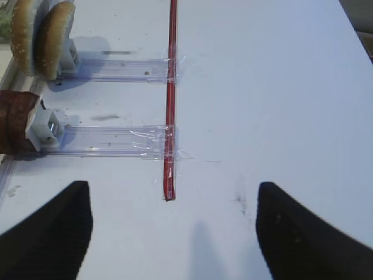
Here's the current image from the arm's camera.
How far forward is the patties at (8, 120), measured from the fingertips along where the gripper points (cm)? Round it. Just the number. 17
Which way to the patties at (8, 120) from the tool tip, left or right? left
